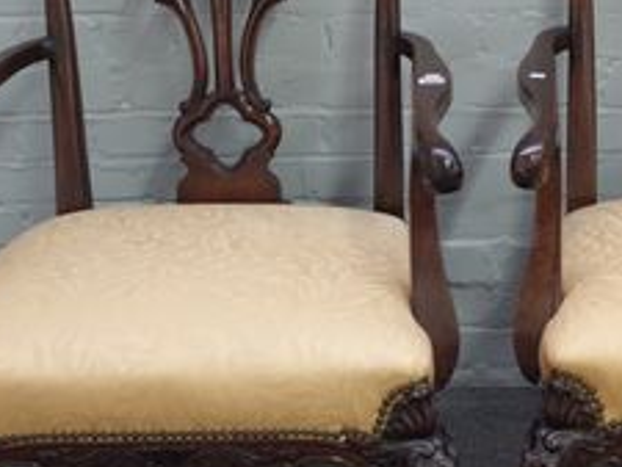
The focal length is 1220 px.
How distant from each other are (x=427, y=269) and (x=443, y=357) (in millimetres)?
108

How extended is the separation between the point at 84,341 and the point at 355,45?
754 mm

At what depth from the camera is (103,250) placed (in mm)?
1582

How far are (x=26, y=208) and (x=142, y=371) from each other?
841 mm

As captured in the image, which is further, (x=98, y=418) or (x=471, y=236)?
(x=471, y=236)

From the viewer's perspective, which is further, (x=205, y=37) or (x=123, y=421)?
(x=205, y=37)

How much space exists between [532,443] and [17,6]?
108 centimetres

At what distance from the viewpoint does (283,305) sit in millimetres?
1407

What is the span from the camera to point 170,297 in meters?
1.44

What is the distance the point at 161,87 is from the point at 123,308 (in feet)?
2.13

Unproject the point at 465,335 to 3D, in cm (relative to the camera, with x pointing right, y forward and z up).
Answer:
(27, 214, -18)

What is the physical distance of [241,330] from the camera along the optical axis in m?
1.37

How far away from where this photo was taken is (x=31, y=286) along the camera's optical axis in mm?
1498

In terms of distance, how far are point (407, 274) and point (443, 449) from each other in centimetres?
23

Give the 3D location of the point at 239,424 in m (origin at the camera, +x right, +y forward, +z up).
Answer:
(-0.08, 1.37, -0.21)

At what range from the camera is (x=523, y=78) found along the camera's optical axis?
147cm

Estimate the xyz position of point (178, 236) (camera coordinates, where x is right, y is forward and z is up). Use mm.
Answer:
(-168, 1609, -4)

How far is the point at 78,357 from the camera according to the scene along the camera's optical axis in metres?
1.37

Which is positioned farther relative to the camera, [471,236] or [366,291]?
[471,236]

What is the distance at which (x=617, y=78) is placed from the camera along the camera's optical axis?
1894mm

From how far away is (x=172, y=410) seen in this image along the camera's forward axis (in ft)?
4.48
